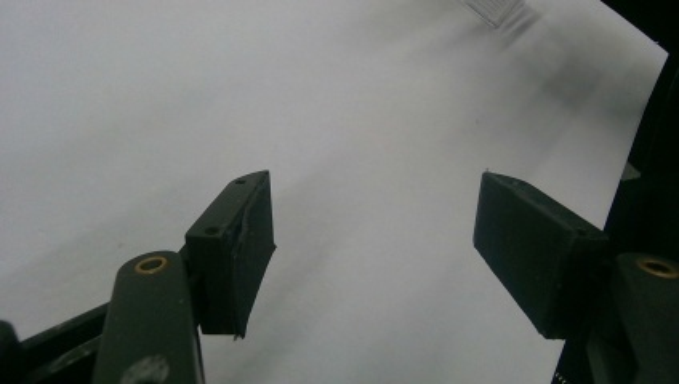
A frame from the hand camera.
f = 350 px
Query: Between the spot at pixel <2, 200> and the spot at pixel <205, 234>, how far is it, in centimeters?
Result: Straight line: 12.4 cm.
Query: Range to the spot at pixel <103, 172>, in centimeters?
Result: That's 15.3 cm.
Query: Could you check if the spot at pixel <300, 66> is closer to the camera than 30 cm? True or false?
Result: True.
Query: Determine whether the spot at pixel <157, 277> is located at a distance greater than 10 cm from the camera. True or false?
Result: False.
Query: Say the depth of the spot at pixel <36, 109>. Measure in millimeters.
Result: Looks like 156 mm.
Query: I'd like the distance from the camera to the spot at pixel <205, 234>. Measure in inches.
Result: About 2.8 in from the camera.
